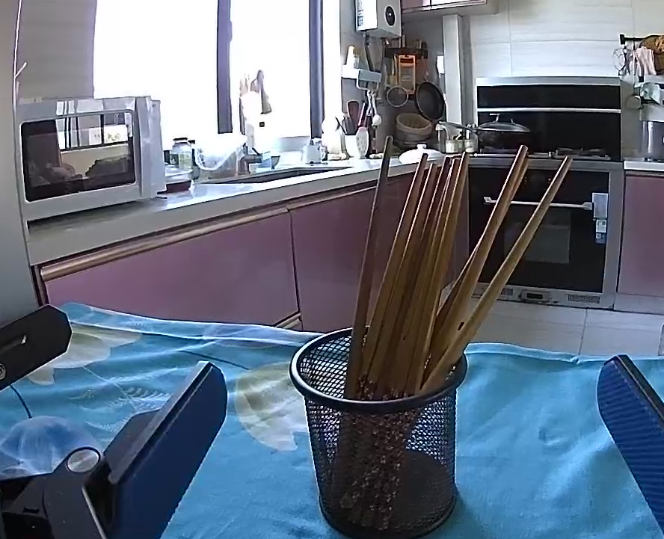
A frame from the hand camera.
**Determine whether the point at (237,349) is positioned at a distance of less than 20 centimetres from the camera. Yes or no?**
no

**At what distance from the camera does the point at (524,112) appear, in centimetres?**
246.9 centimetres

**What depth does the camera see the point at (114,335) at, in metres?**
0.513 metres

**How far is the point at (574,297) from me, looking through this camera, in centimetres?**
222.3 centimetres

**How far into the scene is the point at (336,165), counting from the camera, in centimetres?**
215.6 centimetres

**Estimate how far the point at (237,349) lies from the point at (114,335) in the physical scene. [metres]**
0.178 metres

